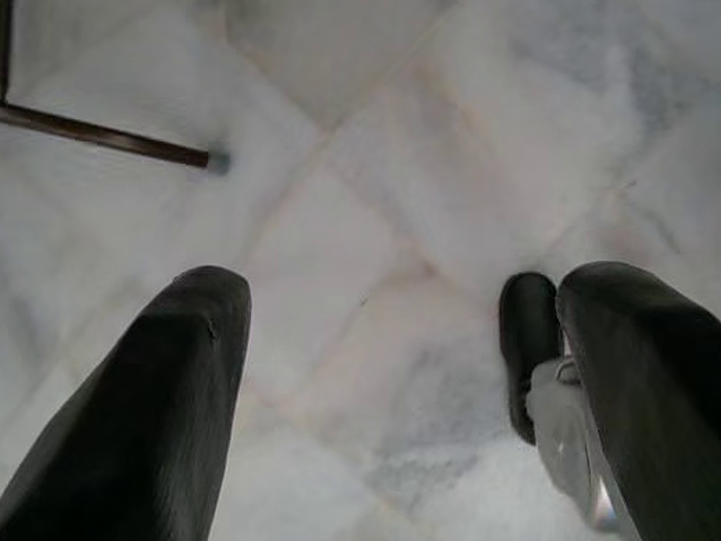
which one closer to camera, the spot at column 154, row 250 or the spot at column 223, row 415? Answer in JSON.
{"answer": "spot at column 223, row 415"}

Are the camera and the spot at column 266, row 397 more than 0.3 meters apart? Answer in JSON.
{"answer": true}

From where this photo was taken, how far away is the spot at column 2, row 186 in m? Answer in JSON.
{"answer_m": 0.718}

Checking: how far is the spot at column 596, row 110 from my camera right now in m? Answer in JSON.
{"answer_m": 0.606}

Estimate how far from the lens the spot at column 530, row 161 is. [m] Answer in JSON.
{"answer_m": 0.618}

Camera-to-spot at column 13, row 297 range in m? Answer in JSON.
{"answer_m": 0.723}

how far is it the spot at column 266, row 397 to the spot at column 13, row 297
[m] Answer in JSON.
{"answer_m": 0.359}

